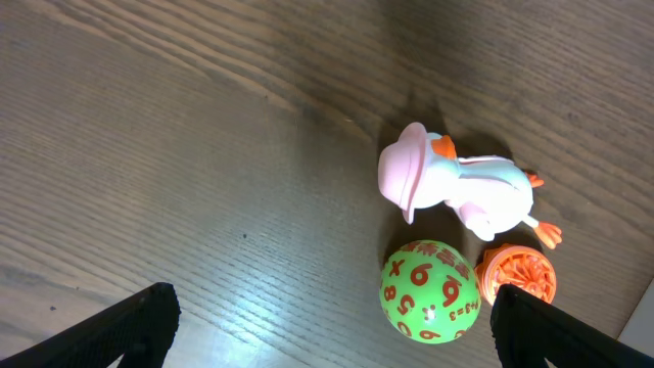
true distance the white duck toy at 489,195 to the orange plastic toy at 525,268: 6.8 centimeters
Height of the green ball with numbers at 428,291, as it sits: 6.6 centimeters
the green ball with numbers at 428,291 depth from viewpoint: 19.7 centimeters
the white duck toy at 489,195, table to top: 5.5 centimeters
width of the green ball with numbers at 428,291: 6.0 centimeters
